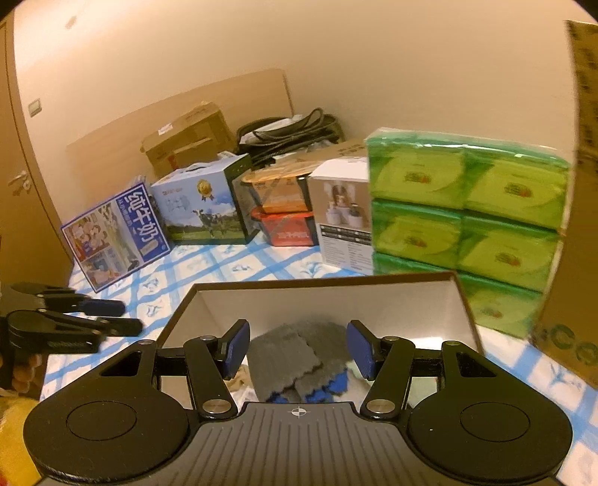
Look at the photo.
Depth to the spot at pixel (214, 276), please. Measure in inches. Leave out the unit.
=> 24.0
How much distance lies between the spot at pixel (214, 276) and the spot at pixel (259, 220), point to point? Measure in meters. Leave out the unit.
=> 0.163
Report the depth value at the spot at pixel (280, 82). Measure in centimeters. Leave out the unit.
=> 146.0
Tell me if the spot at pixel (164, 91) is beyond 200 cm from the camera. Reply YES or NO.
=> NO
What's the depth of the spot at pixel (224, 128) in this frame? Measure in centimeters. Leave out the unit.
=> 123.4
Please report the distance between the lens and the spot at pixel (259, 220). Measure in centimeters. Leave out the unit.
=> 62.8
